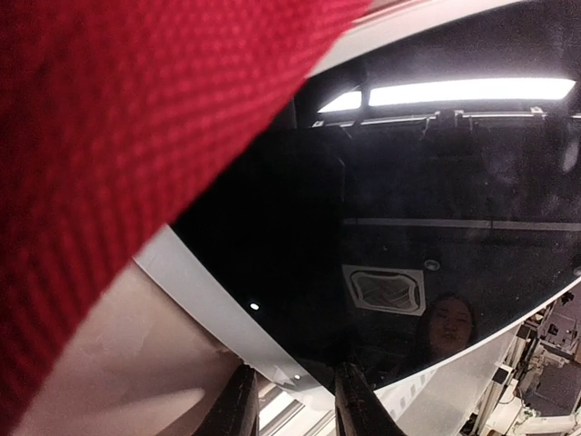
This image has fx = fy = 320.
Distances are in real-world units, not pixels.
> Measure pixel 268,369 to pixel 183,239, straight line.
5.2 centimeters
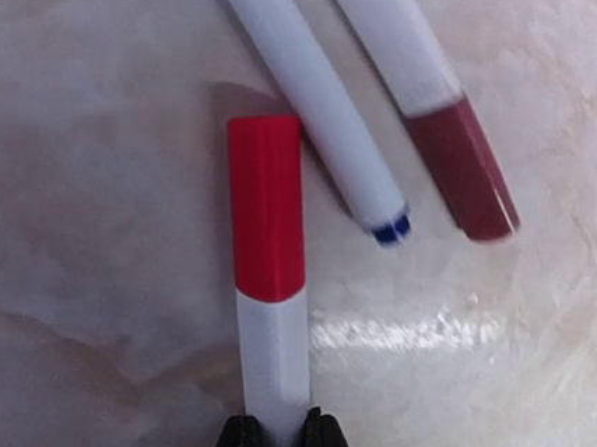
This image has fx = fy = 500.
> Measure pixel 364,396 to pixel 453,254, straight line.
3.6 centimeters
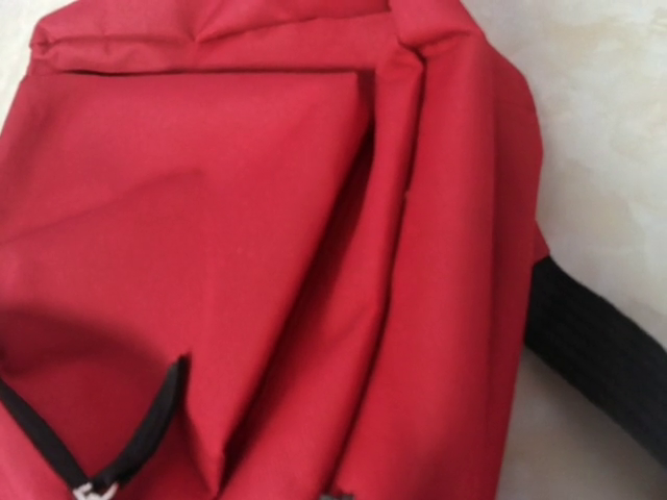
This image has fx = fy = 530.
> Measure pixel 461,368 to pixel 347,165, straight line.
6.8 centimeters
